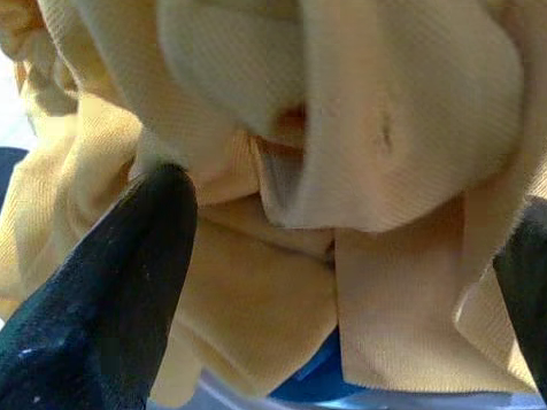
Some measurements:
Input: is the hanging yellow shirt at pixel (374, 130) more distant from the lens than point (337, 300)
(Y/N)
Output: N
